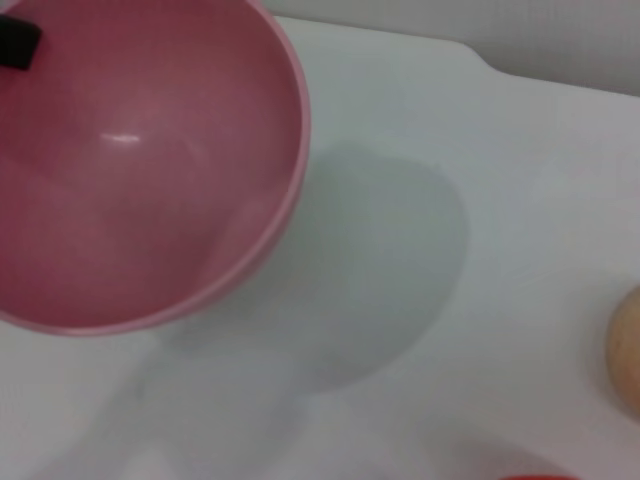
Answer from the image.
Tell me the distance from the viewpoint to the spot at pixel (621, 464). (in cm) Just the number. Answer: 22.3
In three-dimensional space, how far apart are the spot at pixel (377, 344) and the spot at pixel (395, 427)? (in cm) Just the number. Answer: 4.2
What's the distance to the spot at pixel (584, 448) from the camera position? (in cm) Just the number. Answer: 23.0
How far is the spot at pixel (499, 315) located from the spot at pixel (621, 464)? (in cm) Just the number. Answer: 7.8
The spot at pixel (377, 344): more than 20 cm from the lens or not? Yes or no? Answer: yes
